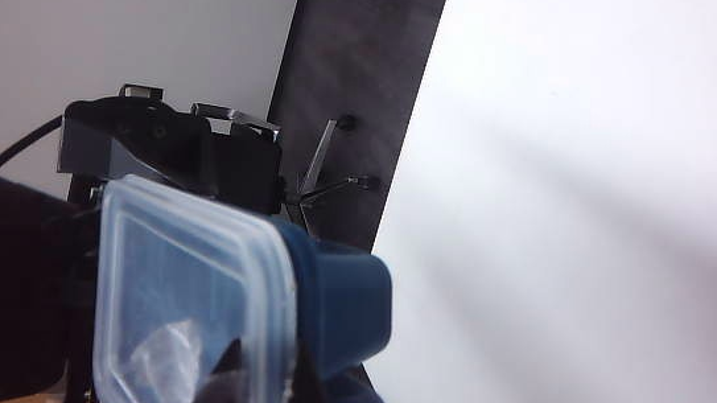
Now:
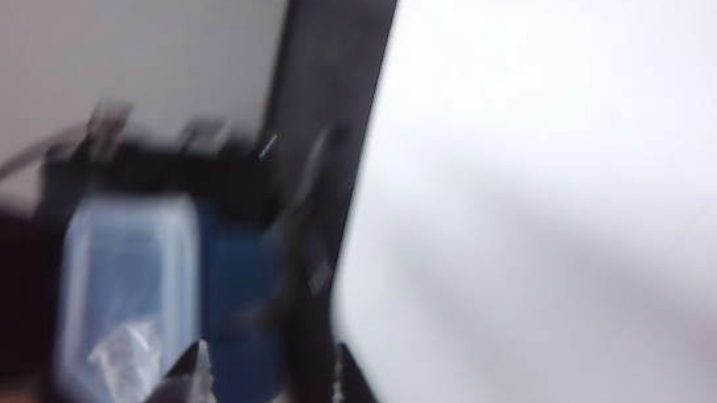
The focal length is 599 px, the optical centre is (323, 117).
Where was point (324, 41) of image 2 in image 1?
[341, 20]
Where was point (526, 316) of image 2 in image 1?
[606, 341]
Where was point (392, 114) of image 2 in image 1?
[437, 99]
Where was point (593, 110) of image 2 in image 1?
[706, 106]
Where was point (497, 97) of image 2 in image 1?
[573, 85]
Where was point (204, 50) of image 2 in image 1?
[217, 25]
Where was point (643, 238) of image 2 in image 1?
out of view
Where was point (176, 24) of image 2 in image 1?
out of view
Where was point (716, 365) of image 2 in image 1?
out of view
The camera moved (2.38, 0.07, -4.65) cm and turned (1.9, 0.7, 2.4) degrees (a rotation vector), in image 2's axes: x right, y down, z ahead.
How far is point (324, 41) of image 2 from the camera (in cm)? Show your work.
Match in image 1: (341, 20)
Lens distortion: small
With the camera's turn undone = (341, 20) rotated by (-1.9, -0.7, -2.4) degrees = (330, 40)
Parallax in x = 330 − 324 = 6 px, too small to triangulate
Depth ≈ 240.8 cm
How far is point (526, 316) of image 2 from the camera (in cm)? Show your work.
Match in image 1: (606, 341)
Lens distortion: small
With the camera's turn undone = (606, 341) rotated by (-1.9, -0.7, -2.4) degrees = (610, 350)
Parallax in x = 610 − 526 = 84 px
Pixels from centre = 610 − 323 = 287 px
Depth = (focal length × move right − pixels from centre × move ahead) / parallax = (599 × 2.38 − 287 × (-4.65)) / 84 = (1425.62 − (-1334.55)) / 84 = 2760.17 / 84 = 32.9 cm
